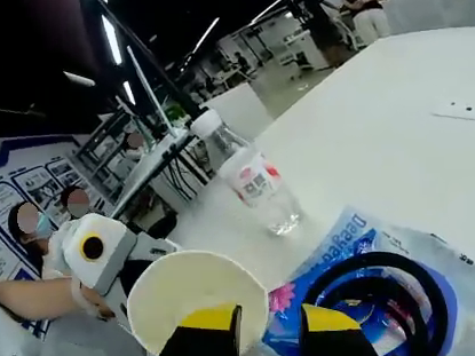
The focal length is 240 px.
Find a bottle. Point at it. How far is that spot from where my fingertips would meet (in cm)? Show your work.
Where the fingertips would meet: pixel (286, 299), depth ≈ 12.8 cm
Bottle: pixel (240, 165), depth ≈ 25.0 cm
Ahead = object depth - fingertip depth = 25.0 - 12.8 = 12.2 cm
Right of the fingertips ≈ -3.8 cm
Down from the fingertips ≈ -9.2 cm
Distance = √(ahead² + right² + down²) = √(12.2² + (-3.8)² + (-9.2)²) = 15.7 cm
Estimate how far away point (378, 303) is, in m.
0.15
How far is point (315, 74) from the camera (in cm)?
357.2
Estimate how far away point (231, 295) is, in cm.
12.4
